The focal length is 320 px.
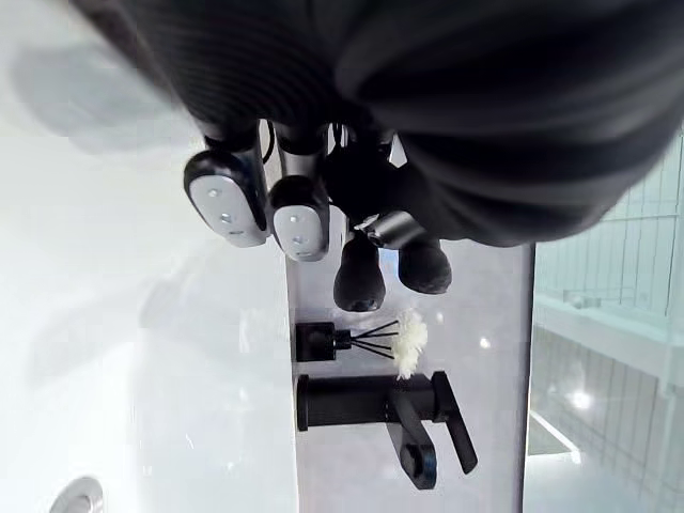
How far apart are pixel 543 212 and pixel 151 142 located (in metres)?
0.218

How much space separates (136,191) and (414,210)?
18.9 cm

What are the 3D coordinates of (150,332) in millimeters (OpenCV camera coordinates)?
(-135, 44, 215)

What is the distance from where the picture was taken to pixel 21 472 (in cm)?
15.3

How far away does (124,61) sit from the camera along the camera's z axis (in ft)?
0.599

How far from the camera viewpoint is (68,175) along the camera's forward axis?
0.178 metres

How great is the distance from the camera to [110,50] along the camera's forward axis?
17.9 centimetres

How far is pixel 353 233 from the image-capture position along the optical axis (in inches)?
4.71

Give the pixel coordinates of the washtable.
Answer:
(498, 353)

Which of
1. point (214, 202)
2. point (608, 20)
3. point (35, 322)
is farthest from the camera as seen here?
point (35, 322)

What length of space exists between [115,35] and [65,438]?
0.229 meters

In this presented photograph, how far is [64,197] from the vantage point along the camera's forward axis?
0.586 ft

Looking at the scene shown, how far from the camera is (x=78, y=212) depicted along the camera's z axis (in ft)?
0.602

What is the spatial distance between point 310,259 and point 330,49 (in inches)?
3.19

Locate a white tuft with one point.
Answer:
(408,342)

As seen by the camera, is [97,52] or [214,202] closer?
[214,202]

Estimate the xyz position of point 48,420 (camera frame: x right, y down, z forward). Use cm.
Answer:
(-16.2, 8.2, 16.9)

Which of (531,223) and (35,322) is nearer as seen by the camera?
(531,223)

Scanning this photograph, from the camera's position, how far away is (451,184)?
0.210 ft
